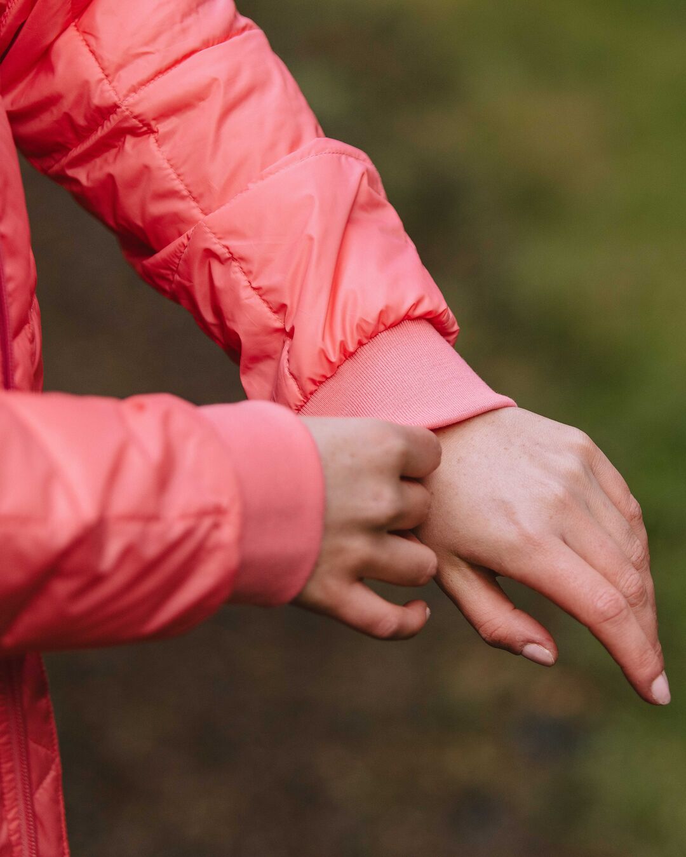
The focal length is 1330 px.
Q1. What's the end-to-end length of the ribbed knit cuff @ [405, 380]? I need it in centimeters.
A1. Roughly 10 centimeters at its longest.

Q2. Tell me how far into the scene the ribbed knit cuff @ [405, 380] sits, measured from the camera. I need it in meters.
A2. About 0.65 meters.

